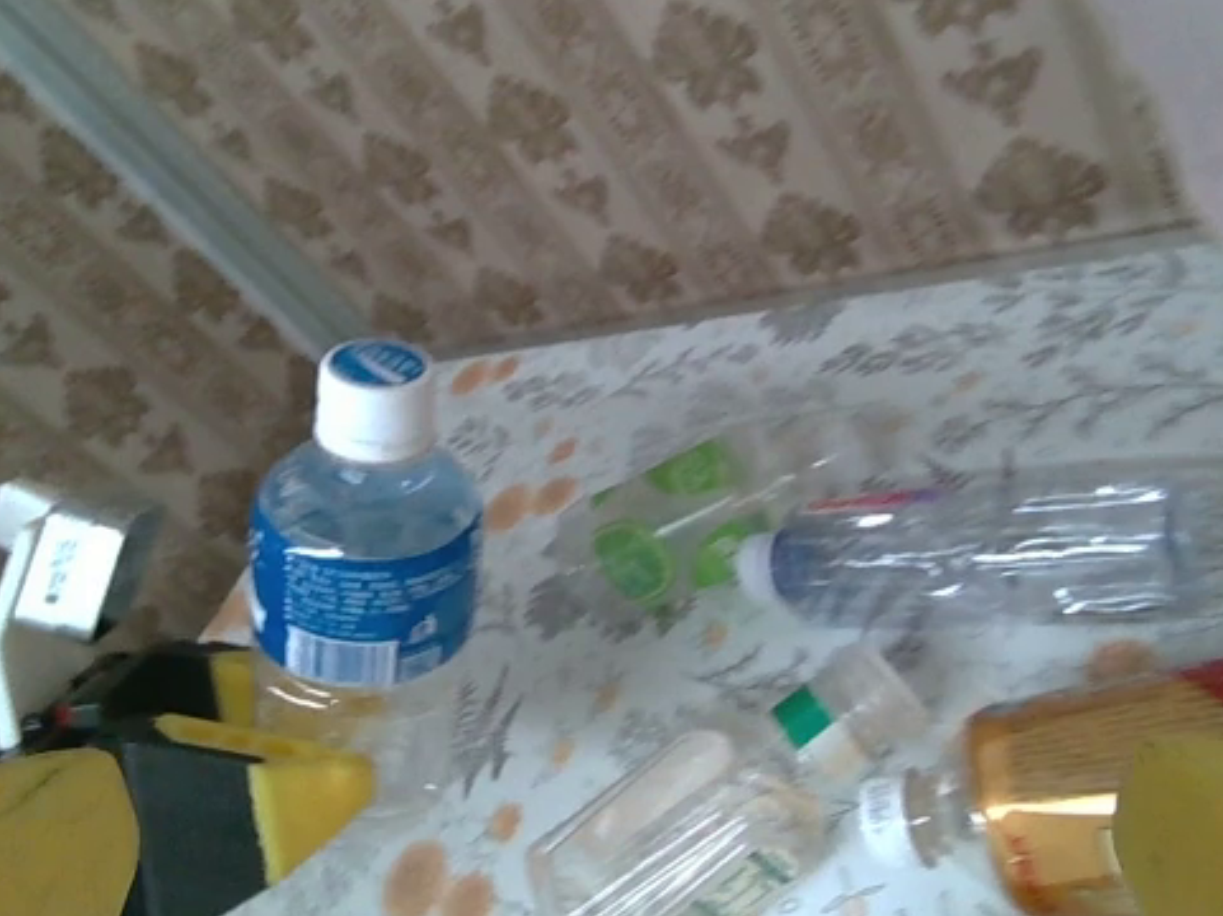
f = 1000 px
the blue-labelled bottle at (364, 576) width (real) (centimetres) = 6
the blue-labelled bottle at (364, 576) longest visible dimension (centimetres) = 12
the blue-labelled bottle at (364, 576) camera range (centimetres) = 26
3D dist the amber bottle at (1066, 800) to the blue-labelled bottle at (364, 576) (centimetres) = 21
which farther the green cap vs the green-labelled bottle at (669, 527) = green-labelled bottle
